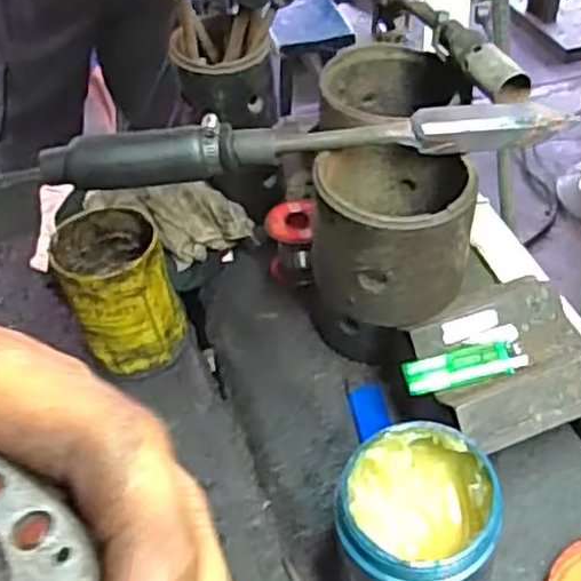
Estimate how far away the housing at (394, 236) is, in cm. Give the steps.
Opposite edges: (391, 144), (391, 328)
Real size ≈ 10.4 cm
Size in pixels = 328 − 144 = 184 px
Focal length ≈ 790 px
Depth = focal length × real size ÷ size in pixels = 790 × 10.4 ÷ 184 = 44.7 cm
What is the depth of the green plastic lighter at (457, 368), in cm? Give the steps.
Opposite edges: (407, 387), (527, 356)
Real size ≈ 8.0 cm
Size in pixels = √((527 − 407)² + (387 − 356)²) = 124 px
Depth = focal length × real size ÷ size in pixels = 790 × 8.0 ÷ 124 = 51.0 cm
